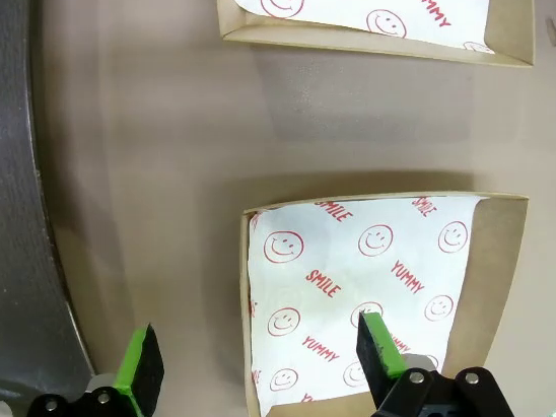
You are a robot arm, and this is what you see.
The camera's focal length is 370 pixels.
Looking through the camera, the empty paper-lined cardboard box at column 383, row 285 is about 18.3 centimetres away.
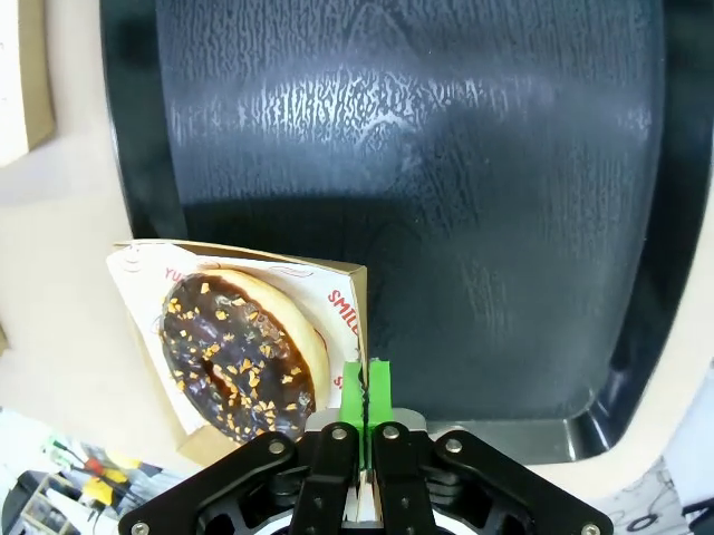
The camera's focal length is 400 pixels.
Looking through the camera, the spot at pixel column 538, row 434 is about 23.9 centimetres away.
